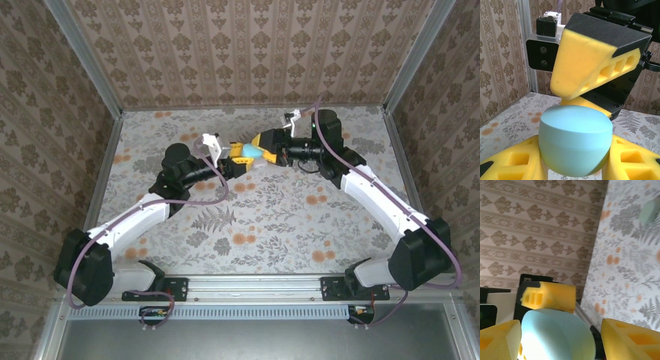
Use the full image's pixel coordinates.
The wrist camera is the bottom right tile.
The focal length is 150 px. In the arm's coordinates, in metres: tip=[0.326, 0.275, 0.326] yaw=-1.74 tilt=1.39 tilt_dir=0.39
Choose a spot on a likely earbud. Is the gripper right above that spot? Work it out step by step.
Likely earbud: at (650, 209)
Spot straight below the gripper: (561, 325)
Gap right in the image ~ -0.060 m (as if seen from straight overhead; perspective puts the point's pixel right of the landing spot)
Gap up in the image ~ 0.313 m
Image right, in the arm's axes = (cos(yaw), sin(yaw)) = (cos(-1.74), sin(-1.74)) = (-0.168, -0.986)
Image up, in the arm's axes = (-sin(yaw), cos(yaw)) = (0.986, -0.168)
Move = gap right * image right + gap up * image up = -0.060 * (-0.168, -0.986) + 0.313 * (0.986, -0.168) = (0.319, 0.007) m
Goal = tip + move = (0.326, 0.275) + (0.319, 0.007) = (0.645, 0.282) m
Distance to move = sqrt(0.319**2 + 0.007**2) = 0.319 m
Lined up (within 0.02 m)? 0.319 >= 0.02, so no
